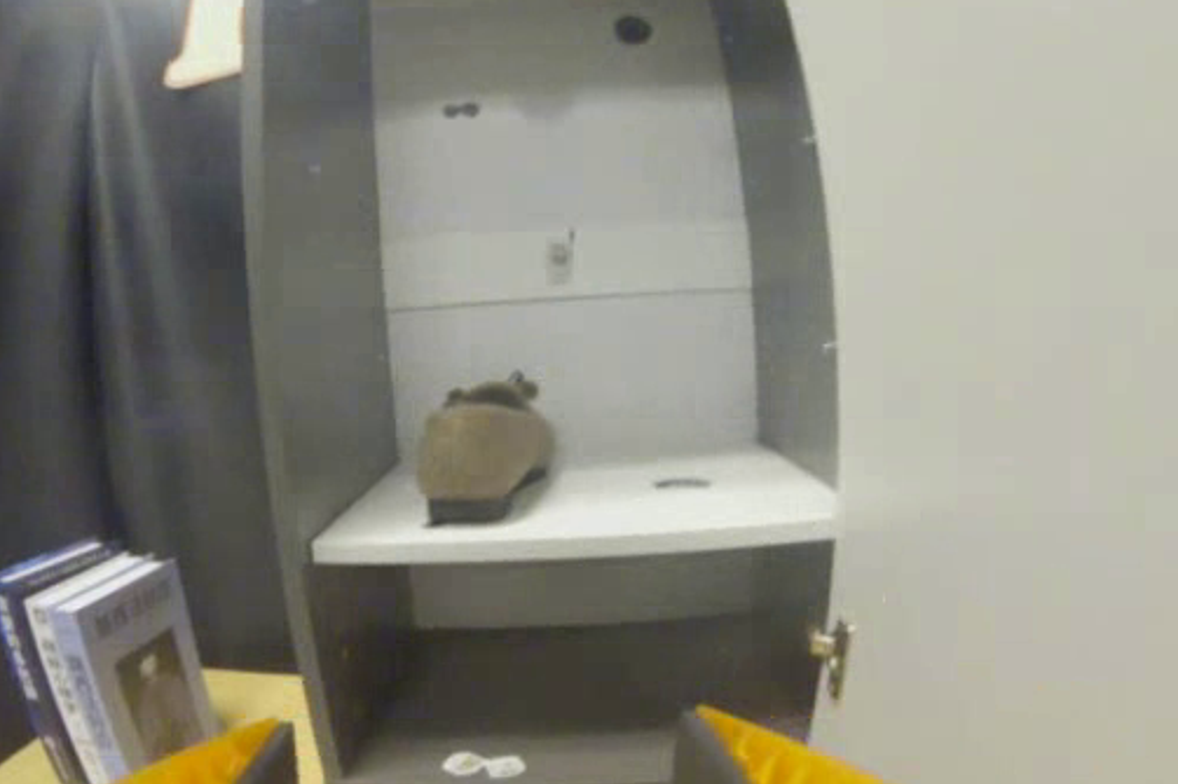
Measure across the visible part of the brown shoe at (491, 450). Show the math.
True size ≈ 9.4 cm
Opposite edges: (418, 470), (551, 434)
Size in the image = sqrt((551 - 418)^2 + (470 - 434)^2) = 138 px
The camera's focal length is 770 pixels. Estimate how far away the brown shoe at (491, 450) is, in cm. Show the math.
Distance = focal length * true size / size in the image = 770 * 9.4 / 138 = 52.4 cm
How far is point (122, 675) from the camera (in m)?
0.605
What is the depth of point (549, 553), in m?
0.461
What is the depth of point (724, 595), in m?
0.776
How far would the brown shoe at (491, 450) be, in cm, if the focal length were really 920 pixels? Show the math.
Distance = focal length * true size / size in the image = 920 * 9.4 / 138 = 62.7 cm
